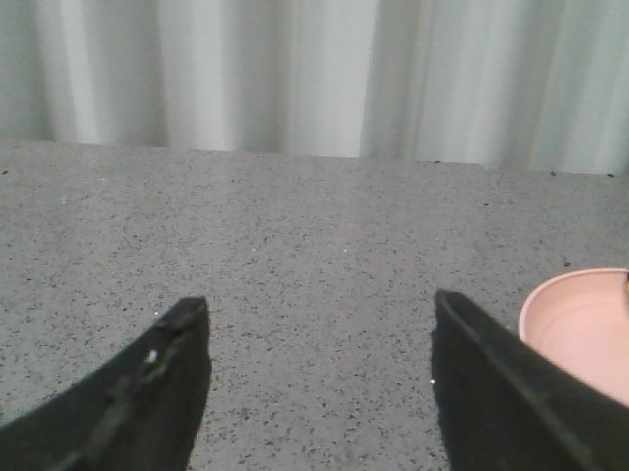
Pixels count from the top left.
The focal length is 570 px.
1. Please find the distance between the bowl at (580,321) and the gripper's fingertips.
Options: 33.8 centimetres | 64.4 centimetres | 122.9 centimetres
33.8 centimetres
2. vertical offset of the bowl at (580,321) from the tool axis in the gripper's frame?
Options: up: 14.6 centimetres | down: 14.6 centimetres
down: 14.6 centimetres
